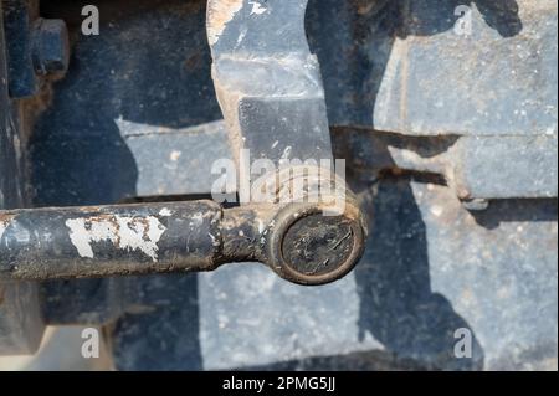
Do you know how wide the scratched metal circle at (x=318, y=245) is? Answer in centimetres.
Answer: about 4 centimetres
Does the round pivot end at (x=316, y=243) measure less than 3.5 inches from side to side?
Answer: yes
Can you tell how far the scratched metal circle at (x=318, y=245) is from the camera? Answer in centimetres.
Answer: about 75 centimetres
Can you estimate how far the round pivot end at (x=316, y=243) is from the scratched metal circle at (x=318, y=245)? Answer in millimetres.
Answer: about 2 millimetres
